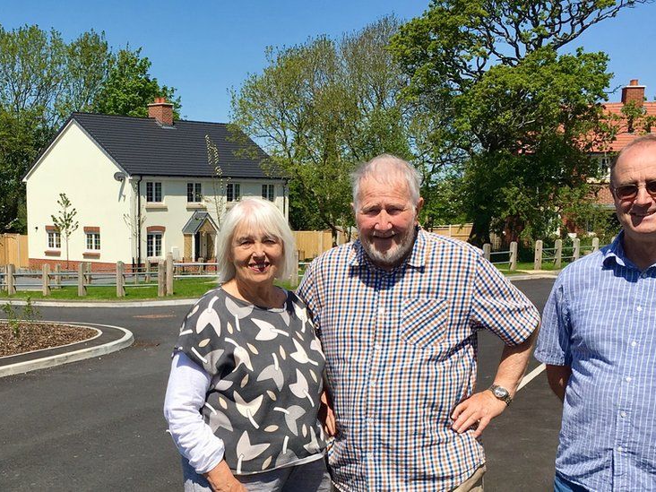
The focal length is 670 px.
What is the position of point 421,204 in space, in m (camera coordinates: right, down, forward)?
(0.44, -0.19, 3.14)

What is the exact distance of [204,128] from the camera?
1714 inches

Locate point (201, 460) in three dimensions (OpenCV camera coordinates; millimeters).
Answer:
(-515, 869, 2737)

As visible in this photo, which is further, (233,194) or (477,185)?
(233,194)

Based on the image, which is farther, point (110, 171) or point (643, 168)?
point (110, 171)

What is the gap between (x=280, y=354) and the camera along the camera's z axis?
290 centimetres

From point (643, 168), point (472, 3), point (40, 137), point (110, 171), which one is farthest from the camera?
point (40, 137)

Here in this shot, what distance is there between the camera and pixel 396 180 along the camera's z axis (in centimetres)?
296

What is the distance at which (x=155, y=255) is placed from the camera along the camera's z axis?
38392 millimetres

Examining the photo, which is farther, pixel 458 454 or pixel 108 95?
pixel 108 95

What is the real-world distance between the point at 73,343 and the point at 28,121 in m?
41.8

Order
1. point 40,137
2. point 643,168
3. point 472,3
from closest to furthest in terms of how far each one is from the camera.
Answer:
point 643,168 → point 472,3 → point 40,137

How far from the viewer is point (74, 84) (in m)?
53.6

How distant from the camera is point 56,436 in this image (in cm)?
727

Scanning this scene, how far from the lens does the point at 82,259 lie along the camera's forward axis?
39.4 metres

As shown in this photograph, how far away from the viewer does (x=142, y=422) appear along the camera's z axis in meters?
7.83

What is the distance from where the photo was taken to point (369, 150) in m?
30.3

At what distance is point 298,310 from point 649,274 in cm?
150

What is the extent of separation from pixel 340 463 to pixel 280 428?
36cm

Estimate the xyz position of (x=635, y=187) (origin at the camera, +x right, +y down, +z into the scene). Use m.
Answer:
(1.24, -0.23, 2.70)

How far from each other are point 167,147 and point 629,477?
130 feet

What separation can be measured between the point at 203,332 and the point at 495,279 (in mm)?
1300

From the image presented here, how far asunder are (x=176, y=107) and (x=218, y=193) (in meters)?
24.5
